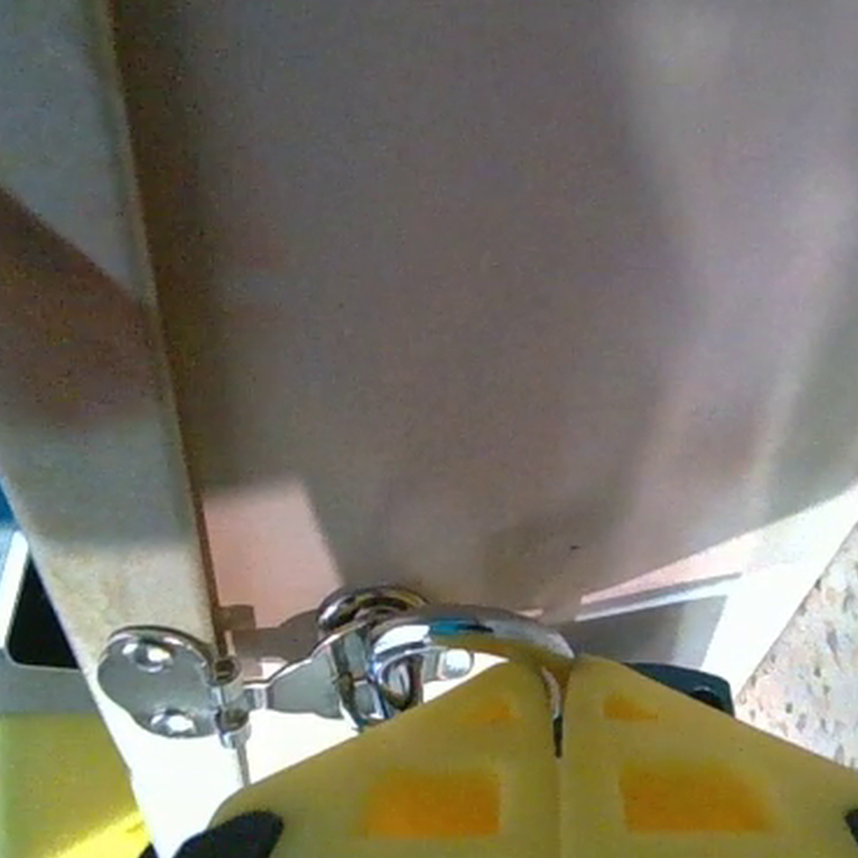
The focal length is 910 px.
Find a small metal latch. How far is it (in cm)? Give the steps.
Pixel: (387, 642)
Endpoints: (105, 690), (559, 637)
Apparent span = sqrt((559 - 105)**2 + (690 - 637)**2) = 457 px
Real span ~ 4.8 cm
Distance = focal length * real span / apparent span = 910 * 4.8 / 457 = 9.6 cm
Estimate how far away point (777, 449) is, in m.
0.09
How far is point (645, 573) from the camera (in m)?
0.10
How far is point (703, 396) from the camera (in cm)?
8.2
